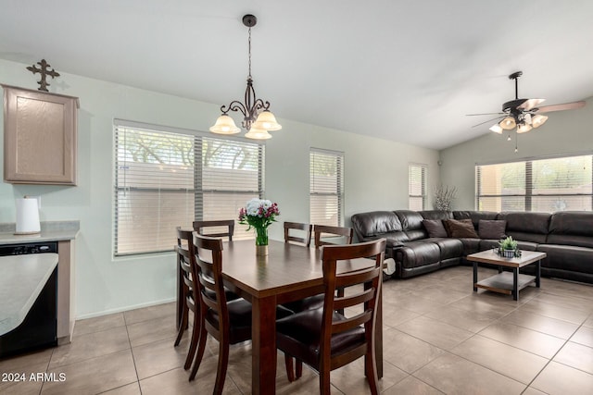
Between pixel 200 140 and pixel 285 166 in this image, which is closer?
pixel 200 140

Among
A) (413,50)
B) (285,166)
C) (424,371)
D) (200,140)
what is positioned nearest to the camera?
(424,371)

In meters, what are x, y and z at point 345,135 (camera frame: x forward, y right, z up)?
(5.17, 0.90, 1.15)

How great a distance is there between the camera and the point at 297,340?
5.02ft

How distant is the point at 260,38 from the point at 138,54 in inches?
47.1

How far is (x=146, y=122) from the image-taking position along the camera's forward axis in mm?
3271

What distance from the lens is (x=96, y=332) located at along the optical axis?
2.63 m

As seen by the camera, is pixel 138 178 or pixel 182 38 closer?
pixel 182 38

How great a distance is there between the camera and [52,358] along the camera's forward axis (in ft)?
7.22

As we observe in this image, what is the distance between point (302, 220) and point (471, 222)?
3778 mm

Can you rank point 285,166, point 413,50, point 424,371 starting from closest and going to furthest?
point 424,371
point 413,50
point 285,166

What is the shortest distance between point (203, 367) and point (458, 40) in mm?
3930

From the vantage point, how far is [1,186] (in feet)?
8.52

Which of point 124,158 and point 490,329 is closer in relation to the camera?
point 490,329

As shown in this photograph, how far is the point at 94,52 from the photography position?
2594 millimetres

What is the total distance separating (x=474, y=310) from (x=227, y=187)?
11.1ft

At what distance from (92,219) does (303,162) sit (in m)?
2.92

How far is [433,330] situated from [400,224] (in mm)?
3038

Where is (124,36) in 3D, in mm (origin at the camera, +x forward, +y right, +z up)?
(2449, -1514, 1420)

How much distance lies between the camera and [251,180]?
13.5 ft

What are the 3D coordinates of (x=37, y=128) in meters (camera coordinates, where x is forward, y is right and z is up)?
(2.52, -2.34, 0.63)

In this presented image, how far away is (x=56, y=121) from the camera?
8.47 feet

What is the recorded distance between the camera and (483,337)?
2.49 meters
